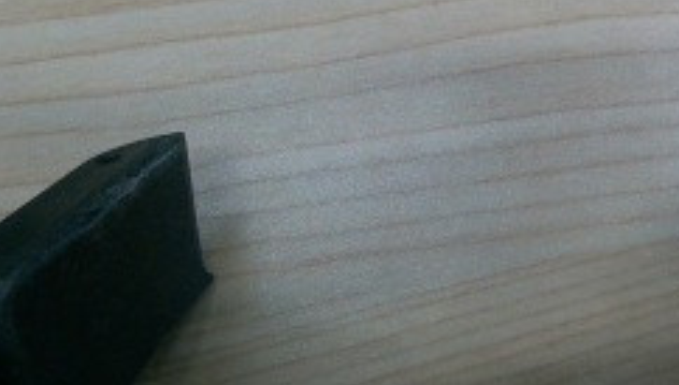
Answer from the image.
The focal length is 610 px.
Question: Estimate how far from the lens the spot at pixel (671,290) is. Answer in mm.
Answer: ~117 mm

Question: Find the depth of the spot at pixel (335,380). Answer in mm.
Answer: ~121 mm

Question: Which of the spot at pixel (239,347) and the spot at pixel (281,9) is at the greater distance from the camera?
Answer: the spot at pixel (281,9)

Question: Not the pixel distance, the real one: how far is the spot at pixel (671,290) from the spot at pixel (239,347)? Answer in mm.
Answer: ~87 mm

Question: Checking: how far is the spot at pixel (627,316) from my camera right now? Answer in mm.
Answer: ~117 mm

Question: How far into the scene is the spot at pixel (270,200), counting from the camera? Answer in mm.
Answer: ~134 mm

